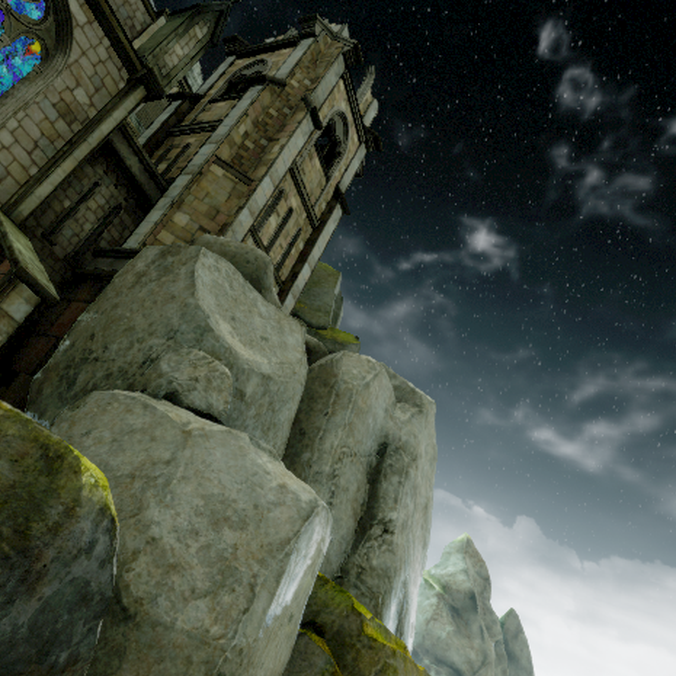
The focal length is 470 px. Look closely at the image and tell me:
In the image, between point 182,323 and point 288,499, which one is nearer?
point 288,499

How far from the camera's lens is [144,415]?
6.79m

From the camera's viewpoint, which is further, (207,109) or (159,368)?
(207,109)

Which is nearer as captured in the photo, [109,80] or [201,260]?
[201,260]

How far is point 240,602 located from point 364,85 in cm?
2551

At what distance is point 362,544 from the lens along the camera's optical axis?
41.6 ft

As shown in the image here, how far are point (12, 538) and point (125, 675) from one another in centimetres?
413

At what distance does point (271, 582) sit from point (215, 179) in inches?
512

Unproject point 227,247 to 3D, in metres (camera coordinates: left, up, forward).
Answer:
(3.10, 2.49, 12.59)

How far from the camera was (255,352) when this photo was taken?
33.0 ft

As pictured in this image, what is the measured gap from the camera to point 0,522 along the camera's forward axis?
1740 mm

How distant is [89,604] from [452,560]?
65374mm

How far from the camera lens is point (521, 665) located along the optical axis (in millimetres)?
59376

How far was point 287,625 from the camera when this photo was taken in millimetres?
6459

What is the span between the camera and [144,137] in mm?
17854

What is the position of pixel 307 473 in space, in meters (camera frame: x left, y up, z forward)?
(0.83, -3.40, 11.63)

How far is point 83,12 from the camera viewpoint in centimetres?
1174

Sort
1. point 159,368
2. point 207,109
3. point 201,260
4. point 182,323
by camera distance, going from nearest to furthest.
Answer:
1. point 159,368
2. point 182,323
3. point 201,260
4. point 207,109

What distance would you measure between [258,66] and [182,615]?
2168cm

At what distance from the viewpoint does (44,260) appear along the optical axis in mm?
11819

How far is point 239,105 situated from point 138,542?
52.6 feet

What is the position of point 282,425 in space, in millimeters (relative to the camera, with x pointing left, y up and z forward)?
(1339, -2023, 10700)

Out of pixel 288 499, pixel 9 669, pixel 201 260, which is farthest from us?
pixel 201 260
